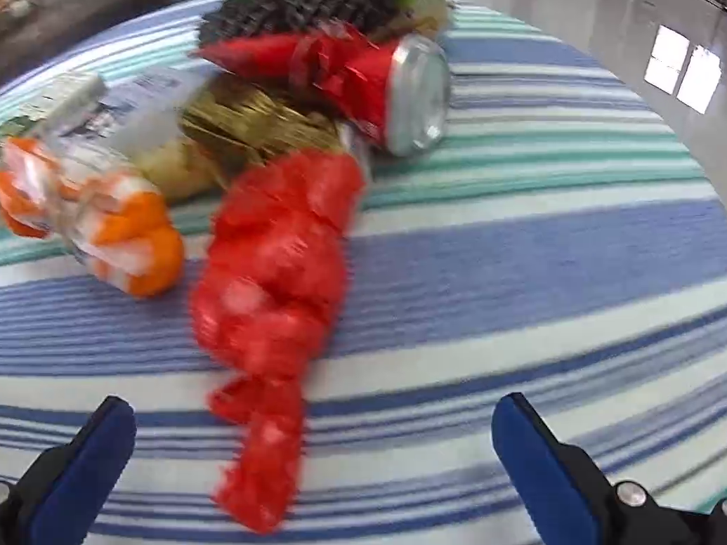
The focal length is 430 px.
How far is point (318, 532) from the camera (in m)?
0.11
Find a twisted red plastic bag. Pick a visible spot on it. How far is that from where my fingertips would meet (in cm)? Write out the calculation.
Where the fingertips would meet: at (315, 403), depth: about 12.9 cm
Twisted red plastic bag: at (266, 302), depth: about 12.5 cm
Ahead = object depth - fingertip depth = 12.5 - 12.9 = -0.4 cm
Right of the fingertips: about -1.4 cm
Down from the fingertips: about -3.1 cm
Distance = sqrt(ahead^2 + right^2 + down^2) = sqrt((-0.4)^2 + (-1.4)^2 + (-3.1)^2) = 3.4 cm
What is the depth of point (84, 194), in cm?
14.9
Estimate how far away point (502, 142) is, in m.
0.21
